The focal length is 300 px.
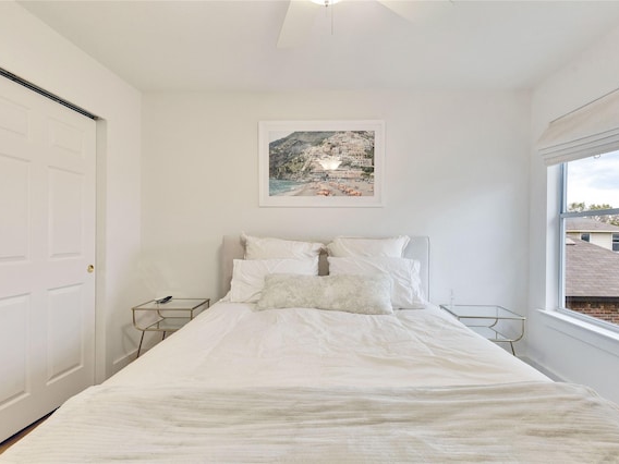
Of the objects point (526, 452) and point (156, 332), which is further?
point (156, 332)

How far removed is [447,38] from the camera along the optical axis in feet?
6.44

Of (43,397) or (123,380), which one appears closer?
(123,380)

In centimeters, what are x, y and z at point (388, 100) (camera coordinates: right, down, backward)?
(72, -119, -273)

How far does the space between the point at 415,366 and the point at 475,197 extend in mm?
2028

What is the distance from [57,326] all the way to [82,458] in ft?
5.98

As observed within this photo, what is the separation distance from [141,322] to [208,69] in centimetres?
227

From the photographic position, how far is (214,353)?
1.37 m

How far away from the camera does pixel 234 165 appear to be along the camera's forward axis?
284cm

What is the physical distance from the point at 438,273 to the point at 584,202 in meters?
1.20

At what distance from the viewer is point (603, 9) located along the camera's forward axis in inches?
66.0

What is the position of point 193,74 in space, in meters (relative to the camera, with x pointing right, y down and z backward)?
(-0.94, -1.28, -2.52)

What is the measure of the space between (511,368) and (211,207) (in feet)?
8.26

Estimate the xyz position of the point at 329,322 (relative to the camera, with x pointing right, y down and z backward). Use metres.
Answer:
(0.12, 0.53, -1.76)

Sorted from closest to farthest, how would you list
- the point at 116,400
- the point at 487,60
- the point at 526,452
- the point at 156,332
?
1. the point at 526,452
2. the point at 116,400
3. the point at 487,60
4. the point at 156,332

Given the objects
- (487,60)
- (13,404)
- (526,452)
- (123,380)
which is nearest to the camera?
(526,452)

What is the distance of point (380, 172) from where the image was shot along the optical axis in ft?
8.98

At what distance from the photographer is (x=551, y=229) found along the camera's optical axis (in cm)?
247

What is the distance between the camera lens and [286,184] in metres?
2.81

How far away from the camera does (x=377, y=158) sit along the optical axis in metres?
2.74

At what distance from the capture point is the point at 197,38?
2043 mm

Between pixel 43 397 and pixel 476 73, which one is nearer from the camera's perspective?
pixel 43 397

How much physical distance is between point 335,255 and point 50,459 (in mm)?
1995
